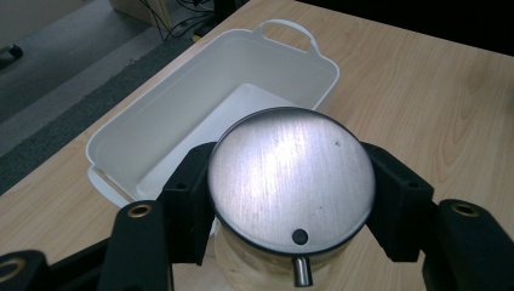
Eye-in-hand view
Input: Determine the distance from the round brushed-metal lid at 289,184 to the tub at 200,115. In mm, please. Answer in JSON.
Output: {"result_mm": 335}
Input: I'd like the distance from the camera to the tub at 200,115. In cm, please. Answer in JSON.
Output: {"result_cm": 39.2}
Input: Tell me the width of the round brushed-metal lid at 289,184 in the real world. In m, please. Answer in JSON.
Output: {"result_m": 0.048}
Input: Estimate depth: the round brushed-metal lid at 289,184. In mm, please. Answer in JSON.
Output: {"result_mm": 75}
